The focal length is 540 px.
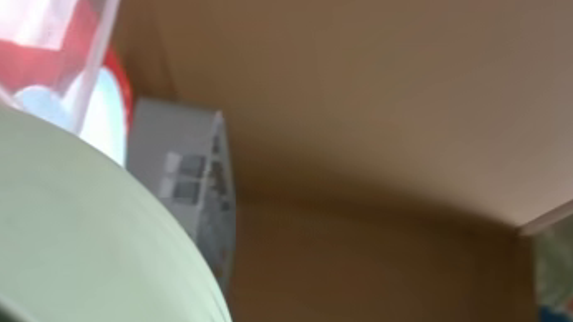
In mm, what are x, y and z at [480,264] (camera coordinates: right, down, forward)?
(441, 239, 1259)

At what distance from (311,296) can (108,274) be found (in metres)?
1.200

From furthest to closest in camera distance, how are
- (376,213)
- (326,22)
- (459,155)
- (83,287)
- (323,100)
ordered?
1. (376,213)
2. (459,155)
3. (323,100)
4. (326,22)
5. (83,287)

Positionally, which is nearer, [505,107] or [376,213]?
[505,107]

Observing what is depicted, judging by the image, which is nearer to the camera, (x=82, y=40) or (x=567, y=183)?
(x=82, y=40)

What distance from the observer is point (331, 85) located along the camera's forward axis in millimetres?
772

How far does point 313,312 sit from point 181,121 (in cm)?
71.8

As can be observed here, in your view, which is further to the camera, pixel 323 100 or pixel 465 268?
pixel 465 268

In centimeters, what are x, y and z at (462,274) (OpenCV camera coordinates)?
(39.9, 26.1, 125.2)

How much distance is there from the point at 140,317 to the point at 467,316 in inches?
50.31

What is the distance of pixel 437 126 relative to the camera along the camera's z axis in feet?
2.752

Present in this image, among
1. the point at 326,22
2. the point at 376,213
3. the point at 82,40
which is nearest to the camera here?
the point at 82,40

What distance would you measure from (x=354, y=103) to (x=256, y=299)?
0.592 metres

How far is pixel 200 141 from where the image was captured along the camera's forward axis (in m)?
0.627

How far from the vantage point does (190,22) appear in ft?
2.217

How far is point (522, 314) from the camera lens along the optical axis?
1227 millimetres

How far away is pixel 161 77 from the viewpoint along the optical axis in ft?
2.446

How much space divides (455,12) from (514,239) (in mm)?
829

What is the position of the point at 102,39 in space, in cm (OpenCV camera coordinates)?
(-8.3, -5.5, 24.0)

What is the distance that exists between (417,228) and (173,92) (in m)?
0.715

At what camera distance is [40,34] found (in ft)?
0.773

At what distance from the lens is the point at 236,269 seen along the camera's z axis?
1.232 m

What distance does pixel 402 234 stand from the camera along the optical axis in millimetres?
1277
